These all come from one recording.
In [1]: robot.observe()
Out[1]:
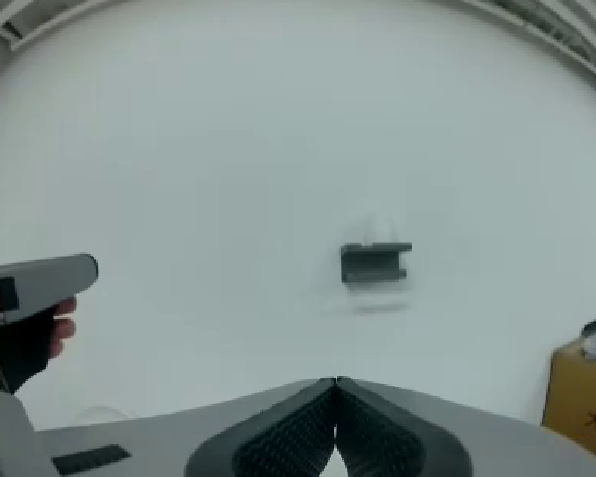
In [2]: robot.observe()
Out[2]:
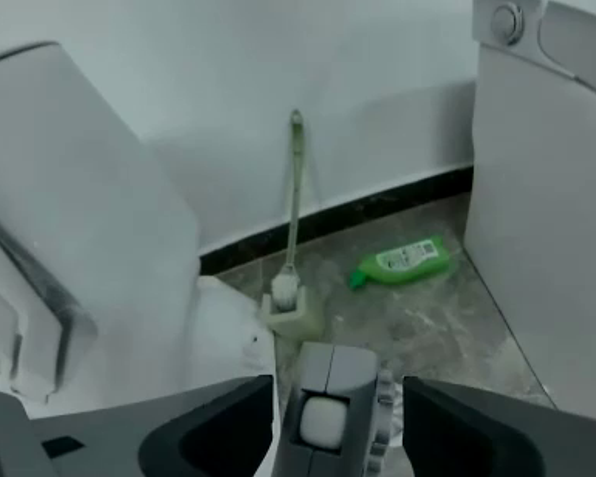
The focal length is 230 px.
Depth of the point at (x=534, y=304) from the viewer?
Its depth is about 24.4 centimeters.
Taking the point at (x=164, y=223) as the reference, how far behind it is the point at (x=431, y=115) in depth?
The point at (x=431, y=115) sits 15.7 centimeters further back.
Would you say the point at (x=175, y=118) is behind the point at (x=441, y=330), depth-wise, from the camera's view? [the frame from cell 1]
yes
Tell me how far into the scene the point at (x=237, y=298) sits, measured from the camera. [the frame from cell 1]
Depth: 58.9 centimeters.
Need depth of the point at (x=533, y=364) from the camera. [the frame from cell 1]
About 52.9 centimeters from the camera.
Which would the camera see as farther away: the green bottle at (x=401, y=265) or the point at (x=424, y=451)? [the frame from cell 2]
The green bottle at (x=401, y=265) is the more distant one.
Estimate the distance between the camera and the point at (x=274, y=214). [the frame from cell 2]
Roughly 56.9 centimeters from the viewpoint.
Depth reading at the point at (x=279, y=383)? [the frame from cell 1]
Close to 55.6 centimeters.
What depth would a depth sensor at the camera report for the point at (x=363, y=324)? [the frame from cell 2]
I'd say 45.0 centimeters.
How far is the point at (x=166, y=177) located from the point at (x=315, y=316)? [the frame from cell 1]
Approximately 56.2 centimeters.
